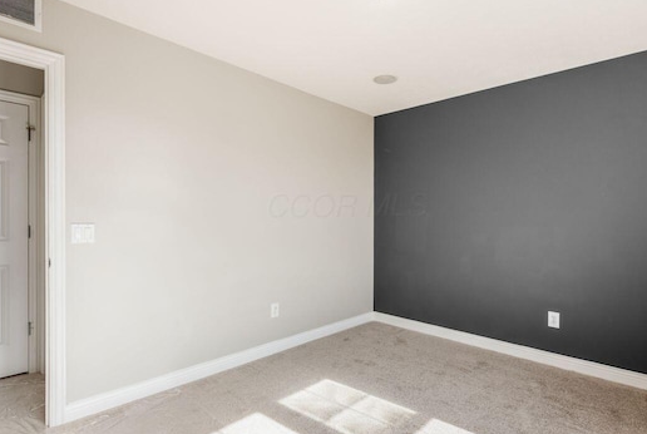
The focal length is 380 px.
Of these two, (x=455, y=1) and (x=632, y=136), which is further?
(x=632, y=136)

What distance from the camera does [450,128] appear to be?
373 centimetres

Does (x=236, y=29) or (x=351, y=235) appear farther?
(x=351, y=235)

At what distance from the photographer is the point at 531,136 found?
10.4ft

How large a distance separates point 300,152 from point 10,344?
8.90 feet

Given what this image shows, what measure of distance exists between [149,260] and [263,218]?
100cm

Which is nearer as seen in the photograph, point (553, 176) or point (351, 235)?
point (553, 176)

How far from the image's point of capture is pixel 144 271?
266 centimetres

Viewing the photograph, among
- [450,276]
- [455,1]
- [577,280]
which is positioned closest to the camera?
[455,1]

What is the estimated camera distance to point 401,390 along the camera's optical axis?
2682 mm

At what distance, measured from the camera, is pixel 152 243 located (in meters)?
2.70

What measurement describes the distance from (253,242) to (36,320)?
173 centimetres

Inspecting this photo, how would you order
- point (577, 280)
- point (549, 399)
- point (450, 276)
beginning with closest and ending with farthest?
point (549, 399)
point (577, 280)
point (450, 276)

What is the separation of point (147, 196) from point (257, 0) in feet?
4.80

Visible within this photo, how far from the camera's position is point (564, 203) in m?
3.00

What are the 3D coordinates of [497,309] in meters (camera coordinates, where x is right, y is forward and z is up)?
(1.61, 3.41, -0.85)

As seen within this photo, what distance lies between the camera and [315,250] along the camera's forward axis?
3.83 metres

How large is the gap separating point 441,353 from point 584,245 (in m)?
1.51

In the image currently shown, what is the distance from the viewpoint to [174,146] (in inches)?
109

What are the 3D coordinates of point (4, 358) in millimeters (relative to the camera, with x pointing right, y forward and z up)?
(-2355, 2995, -1041)

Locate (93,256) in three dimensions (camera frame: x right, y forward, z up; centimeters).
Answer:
(-142, 245, -24)

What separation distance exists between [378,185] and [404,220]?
1.80 feet

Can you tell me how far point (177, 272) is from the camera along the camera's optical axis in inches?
111
